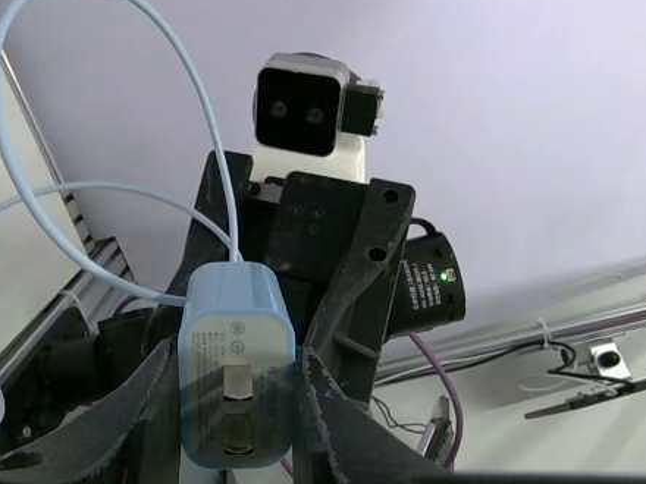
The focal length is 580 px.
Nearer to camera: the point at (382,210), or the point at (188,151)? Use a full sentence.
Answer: Looking at the point at (382,210) and the point at (188,151), the camera sits closer to the point at (382,210).
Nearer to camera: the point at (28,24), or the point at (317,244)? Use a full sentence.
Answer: Looking at the point at (28,24) and the point at (317,244), the camera sits closer to the point at (317,244).
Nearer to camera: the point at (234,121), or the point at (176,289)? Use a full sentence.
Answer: Looking at the point at (234,121) and the point at (176,289), the camera sits closer to the point at (176,289).
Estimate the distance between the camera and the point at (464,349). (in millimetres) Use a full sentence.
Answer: The distance between the lens and the point at (464,349) is 840 mm.
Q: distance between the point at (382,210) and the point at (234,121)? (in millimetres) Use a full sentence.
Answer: distance from the point at (382,210) to the point at (234,121) is roughly 516 mm
